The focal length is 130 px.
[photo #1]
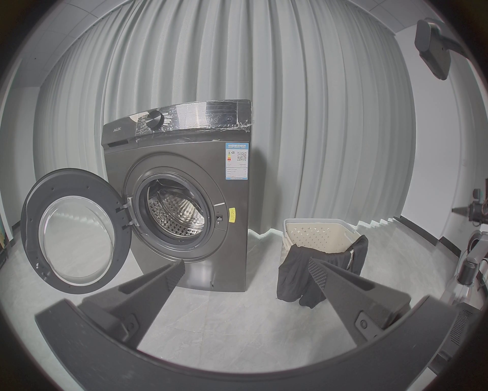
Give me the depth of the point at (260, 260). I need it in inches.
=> 33.2 inches
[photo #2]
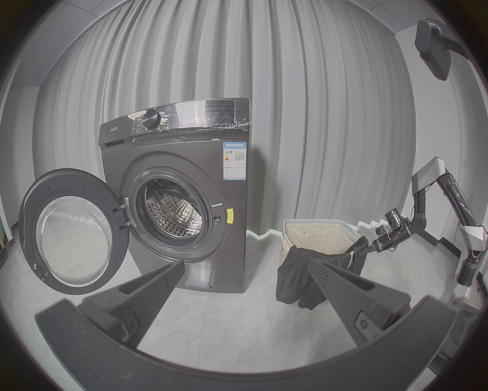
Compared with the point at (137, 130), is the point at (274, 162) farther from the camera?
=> Yes
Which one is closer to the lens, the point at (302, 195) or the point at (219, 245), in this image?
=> The point at (219, 245)
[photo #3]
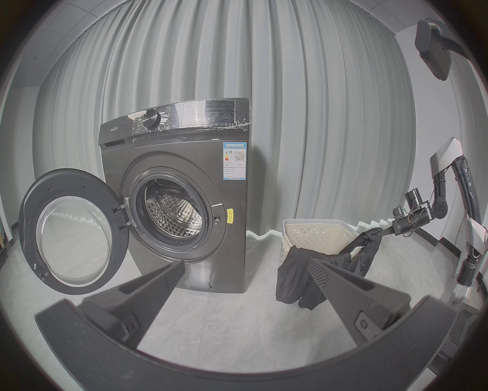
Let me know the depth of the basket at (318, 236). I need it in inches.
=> 27.2 inches
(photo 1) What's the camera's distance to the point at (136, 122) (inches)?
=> 13.2 inches
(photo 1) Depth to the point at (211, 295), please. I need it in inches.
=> 23.0 inches
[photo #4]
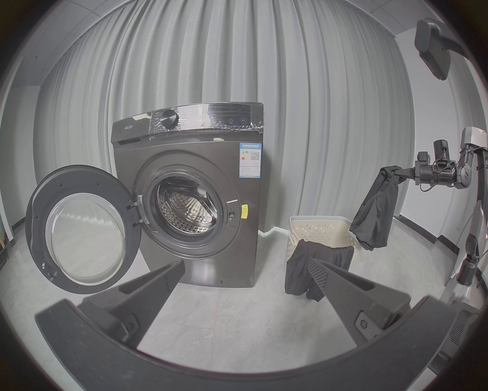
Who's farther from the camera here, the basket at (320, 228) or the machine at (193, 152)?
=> The basket
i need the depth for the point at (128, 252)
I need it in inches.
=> 15.9 inches
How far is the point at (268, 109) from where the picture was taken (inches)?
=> 32.8 inches
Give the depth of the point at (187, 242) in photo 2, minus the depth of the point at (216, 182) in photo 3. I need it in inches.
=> 4.0 inches
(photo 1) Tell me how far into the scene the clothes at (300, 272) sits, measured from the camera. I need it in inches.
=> 17.0 inches
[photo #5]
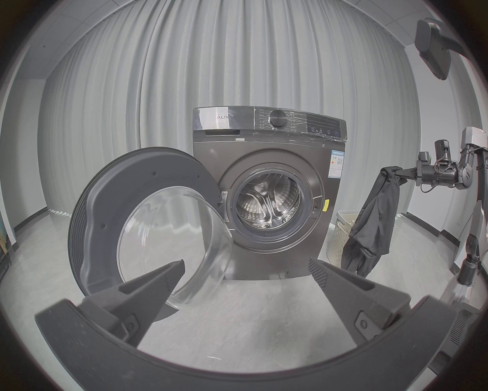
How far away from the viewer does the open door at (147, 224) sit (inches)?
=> 8.8 inches
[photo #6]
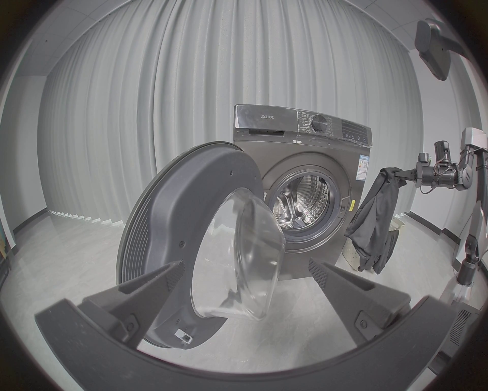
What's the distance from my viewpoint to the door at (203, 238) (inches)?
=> 6.6 inches
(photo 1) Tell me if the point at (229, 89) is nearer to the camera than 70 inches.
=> Yes
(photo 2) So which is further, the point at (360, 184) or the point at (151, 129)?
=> The point at (360, 184)
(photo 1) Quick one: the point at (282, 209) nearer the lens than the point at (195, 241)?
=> No
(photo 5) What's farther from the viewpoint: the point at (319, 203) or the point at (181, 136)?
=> The point at (181, 136)
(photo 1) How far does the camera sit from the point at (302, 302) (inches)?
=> 17.4 inches
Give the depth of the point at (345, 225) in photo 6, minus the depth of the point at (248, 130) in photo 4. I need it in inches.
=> 7.0 inches
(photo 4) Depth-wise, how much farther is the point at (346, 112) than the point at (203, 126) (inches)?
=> 17.1 inches
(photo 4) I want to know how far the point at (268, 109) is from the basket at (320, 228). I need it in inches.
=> 34.2 inches
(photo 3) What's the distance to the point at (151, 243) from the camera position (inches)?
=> 19.4 inches
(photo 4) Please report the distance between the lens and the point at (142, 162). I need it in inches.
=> 16.0 inches
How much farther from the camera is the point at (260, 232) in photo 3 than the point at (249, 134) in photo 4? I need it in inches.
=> 28.0 inches
